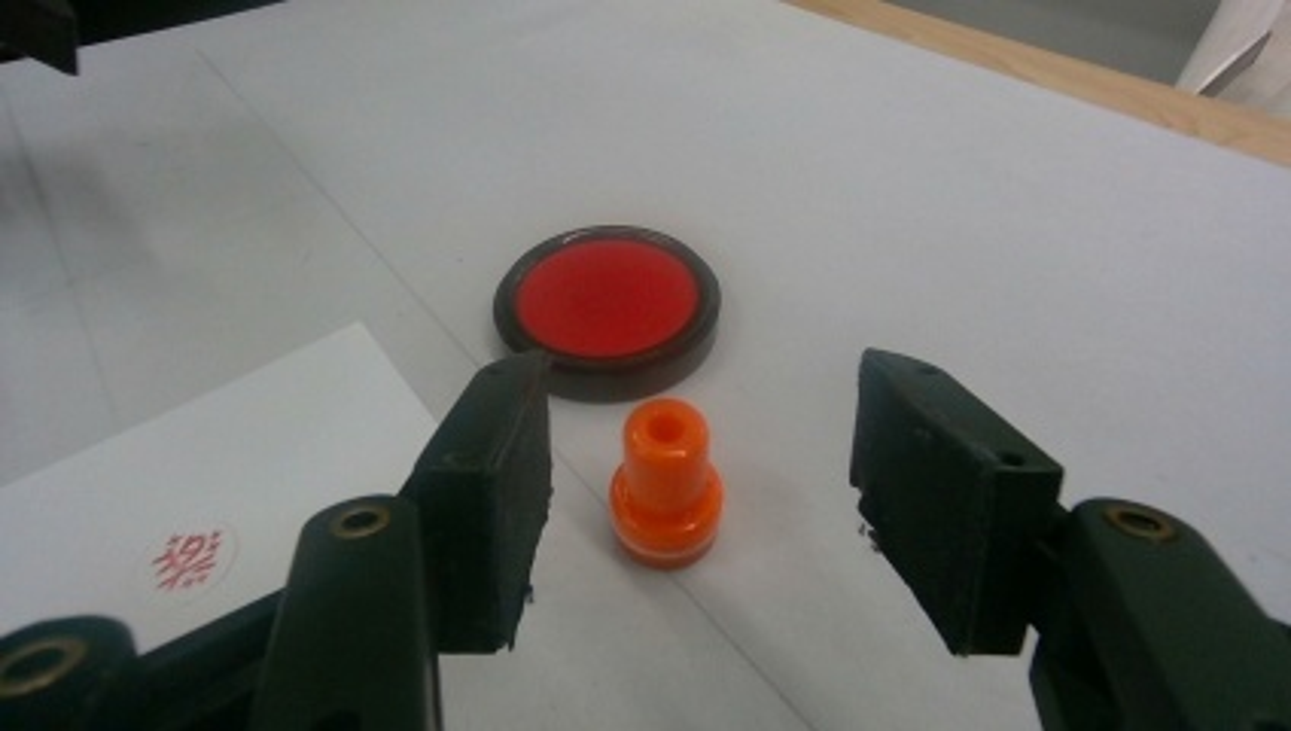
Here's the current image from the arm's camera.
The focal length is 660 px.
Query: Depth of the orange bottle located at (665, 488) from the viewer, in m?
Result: 0.139 metres
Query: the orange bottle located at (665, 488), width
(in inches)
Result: 1.0 inches
